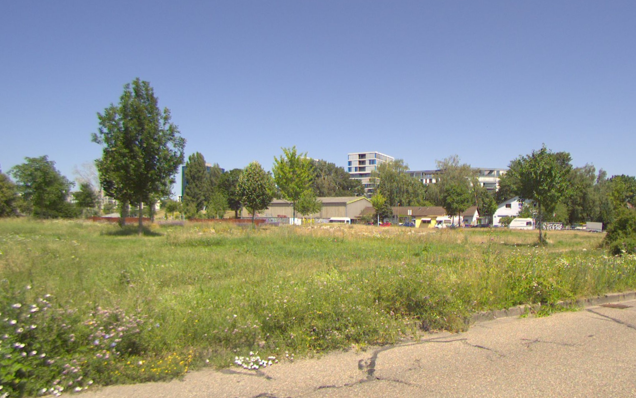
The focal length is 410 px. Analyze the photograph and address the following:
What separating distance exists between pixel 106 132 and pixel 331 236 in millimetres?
15189

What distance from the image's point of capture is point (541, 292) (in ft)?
23.2

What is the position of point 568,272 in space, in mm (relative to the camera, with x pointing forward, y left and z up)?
(8129, -5256, -1465)

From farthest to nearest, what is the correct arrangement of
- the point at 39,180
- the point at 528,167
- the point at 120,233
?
the point at 39,180, the point at 120,233, the point at 528,167

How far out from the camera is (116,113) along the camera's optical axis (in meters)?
26.7

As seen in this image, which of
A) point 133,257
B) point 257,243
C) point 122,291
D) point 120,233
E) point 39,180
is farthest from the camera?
point 39,180

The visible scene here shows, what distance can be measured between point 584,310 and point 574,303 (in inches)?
31.4

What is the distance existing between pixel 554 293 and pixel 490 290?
148 centimetres

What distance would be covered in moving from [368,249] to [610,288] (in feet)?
28.1

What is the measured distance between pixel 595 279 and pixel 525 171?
15.6m

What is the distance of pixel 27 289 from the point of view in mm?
4073

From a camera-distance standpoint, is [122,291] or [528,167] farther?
[528,167]

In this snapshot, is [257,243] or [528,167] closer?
[257,243]

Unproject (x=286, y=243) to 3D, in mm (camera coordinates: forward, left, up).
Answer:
(18471, 1395, -1934)

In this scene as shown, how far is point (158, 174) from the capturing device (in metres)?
27.5

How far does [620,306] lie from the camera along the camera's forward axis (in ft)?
22.9

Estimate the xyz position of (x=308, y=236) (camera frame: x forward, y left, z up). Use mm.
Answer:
(20990, 478, -1868)

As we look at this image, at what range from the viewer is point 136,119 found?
1010 inches

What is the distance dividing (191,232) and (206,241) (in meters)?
4.48

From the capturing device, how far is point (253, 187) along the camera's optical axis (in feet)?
158

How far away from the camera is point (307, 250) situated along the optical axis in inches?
590

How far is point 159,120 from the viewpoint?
28351 mm

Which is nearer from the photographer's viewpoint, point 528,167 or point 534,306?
point 534,306
